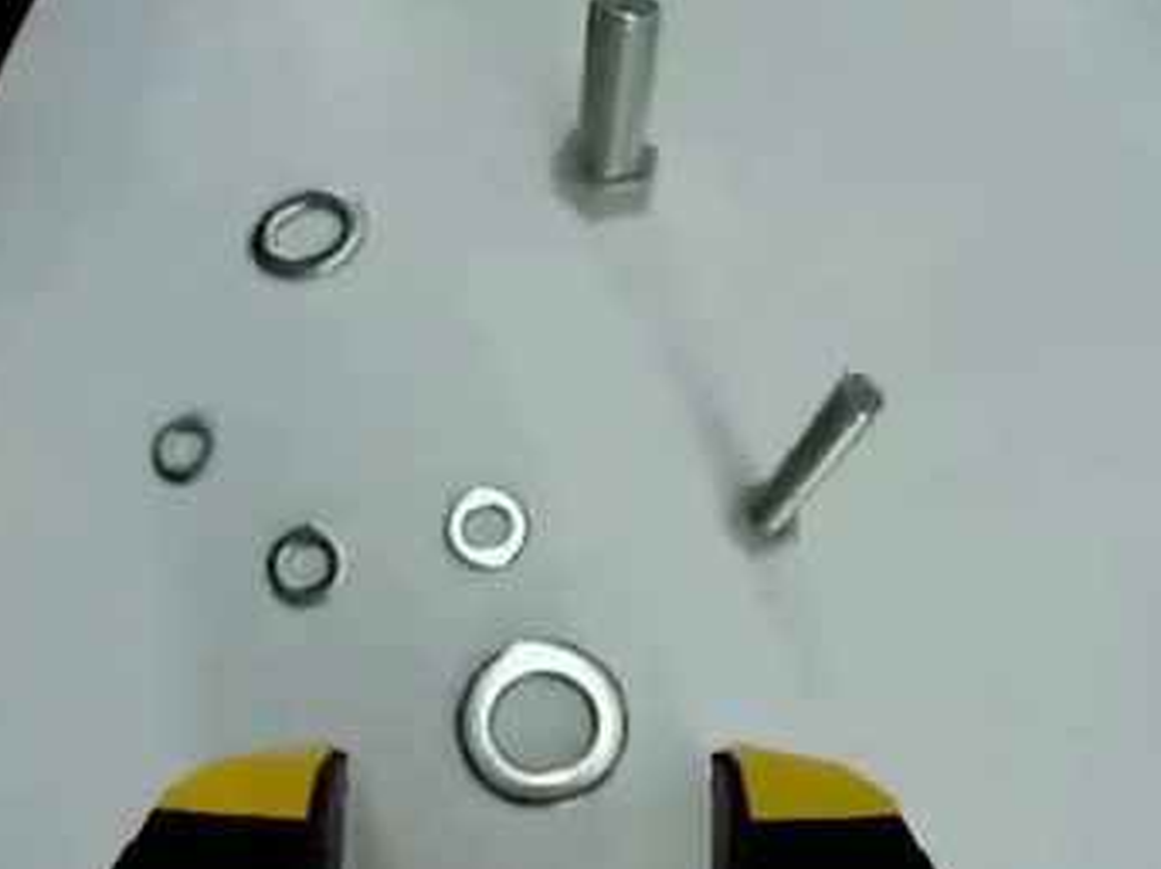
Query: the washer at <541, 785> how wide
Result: about 3.5 cm
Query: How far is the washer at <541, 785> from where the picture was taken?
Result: about 13.9 cm
